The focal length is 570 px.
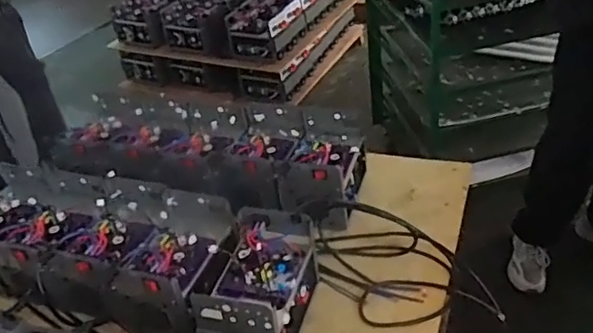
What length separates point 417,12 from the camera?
1.816 m

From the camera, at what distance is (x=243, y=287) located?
40.62 inches

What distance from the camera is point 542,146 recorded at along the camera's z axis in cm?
168.3

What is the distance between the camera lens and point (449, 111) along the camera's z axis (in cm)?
192.1

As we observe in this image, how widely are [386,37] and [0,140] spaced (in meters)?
1.511

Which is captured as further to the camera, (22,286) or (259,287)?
(22,286)

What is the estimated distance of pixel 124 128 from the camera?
5.002 ft

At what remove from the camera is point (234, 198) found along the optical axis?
1.310 meters

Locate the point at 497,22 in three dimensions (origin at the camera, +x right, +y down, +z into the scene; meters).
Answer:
(0.633, -0.452, 1.784)

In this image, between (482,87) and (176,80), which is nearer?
(482,87)

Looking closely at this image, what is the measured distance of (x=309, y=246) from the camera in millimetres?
1102

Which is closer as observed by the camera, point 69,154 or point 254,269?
point 254,269

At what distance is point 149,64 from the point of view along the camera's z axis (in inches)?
110.49

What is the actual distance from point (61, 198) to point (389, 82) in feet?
4.302

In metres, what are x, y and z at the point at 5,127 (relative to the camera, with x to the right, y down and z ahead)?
(-1.103, -0.148, 2.233)

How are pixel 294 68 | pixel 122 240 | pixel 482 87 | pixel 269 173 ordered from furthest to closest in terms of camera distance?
pixel 294 68 → pixel 482 87 → pixel 269 173 → pixel 122 240

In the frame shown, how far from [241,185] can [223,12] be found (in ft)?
4.789

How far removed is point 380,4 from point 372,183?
0.900 m

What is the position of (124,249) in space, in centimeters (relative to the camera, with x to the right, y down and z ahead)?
(-33.8, 16.4, 114.9)

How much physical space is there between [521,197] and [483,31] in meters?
0.540

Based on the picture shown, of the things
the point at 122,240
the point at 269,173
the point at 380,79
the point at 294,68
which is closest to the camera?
the point at 122,240

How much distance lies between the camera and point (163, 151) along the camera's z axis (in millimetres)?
1367

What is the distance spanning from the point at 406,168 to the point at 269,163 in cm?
36.7
